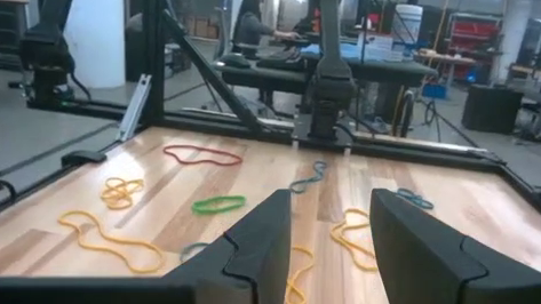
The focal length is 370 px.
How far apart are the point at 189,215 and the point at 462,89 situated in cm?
506.5

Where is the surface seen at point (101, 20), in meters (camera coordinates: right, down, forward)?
(-1.892, -1.485, 4.231)

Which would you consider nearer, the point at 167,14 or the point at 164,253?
the point at 164,253

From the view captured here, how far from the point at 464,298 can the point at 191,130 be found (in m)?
0.770

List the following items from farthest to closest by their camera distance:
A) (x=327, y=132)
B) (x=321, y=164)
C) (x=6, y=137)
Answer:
(x=6, y=137)
(x=327, y=132)
(x=321, y=164)

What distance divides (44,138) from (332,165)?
9.212 feet

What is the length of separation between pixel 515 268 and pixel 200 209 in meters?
0.458

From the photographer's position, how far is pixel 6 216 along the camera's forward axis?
17.44 inches

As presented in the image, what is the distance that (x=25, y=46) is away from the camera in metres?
0.772

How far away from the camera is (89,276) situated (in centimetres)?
36.4

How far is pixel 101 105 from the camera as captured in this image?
847mm

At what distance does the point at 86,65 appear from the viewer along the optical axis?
430.5cm

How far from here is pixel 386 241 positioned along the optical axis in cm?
9.0

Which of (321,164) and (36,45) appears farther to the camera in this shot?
(36,45)

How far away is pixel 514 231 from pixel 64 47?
90.9 centimetres

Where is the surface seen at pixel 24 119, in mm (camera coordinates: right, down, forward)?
(-2061, -277, 3238)

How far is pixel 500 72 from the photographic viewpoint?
177.92 inches

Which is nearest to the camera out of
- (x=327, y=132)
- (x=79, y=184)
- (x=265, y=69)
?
(x=79, y=184)

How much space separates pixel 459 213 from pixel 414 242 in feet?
1.781

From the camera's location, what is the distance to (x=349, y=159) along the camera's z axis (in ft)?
2.376

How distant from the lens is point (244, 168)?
2.080ft

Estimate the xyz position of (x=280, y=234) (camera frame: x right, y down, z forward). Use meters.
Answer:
(0.002, 0.018, 0.080)

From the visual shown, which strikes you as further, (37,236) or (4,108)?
(4,108)
